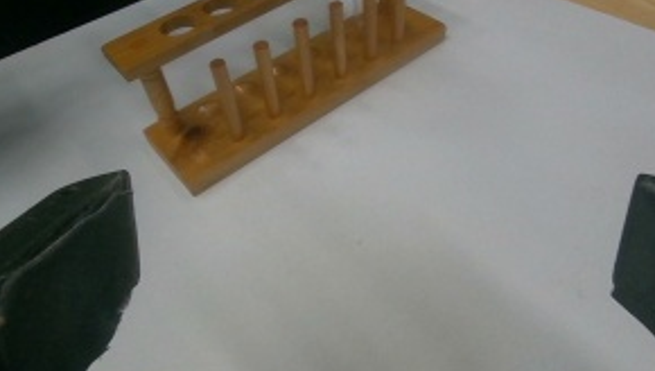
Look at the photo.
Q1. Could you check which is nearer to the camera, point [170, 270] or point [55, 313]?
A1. point [55, 313]

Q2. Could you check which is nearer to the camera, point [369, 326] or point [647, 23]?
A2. point [369, 326]

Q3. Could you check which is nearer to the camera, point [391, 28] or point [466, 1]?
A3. point [391, 28]

